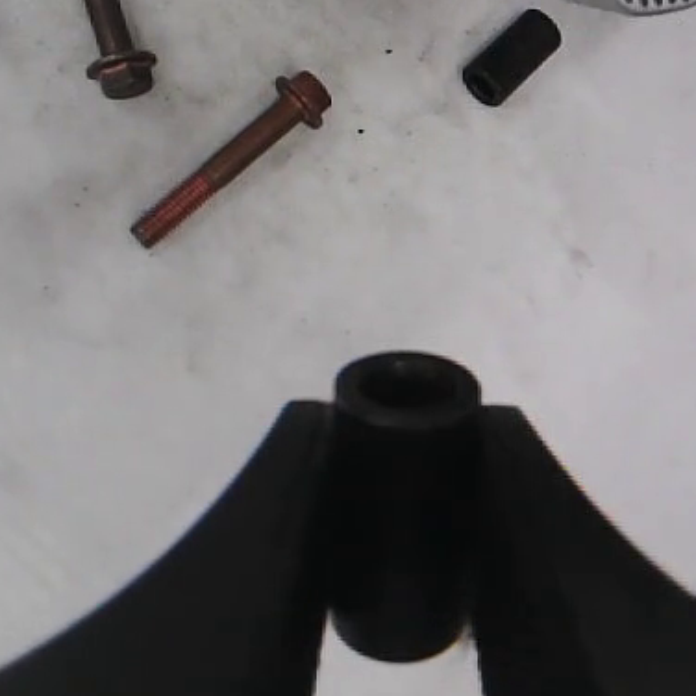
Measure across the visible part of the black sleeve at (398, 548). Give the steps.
Physical size ≈ 3.7 cm
Edge pixels: (392, 662), (411, 351)
Size in pixels = √((411 - 392)² + (662 - 351)²) = 312 px
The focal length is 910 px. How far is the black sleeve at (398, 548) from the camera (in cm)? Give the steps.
Depth = focal length · physical size / size in pixels = 910 · 3.7 / 312 = 10.8 cm
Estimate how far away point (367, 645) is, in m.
0.111
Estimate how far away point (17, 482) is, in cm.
26.0
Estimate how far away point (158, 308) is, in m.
0.278
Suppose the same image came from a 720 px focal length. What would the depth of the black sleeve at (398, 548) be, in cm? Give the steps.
Depth = focal length · physical size / size in pixels = 720 · 3.7 / 312 = 8.5 cm
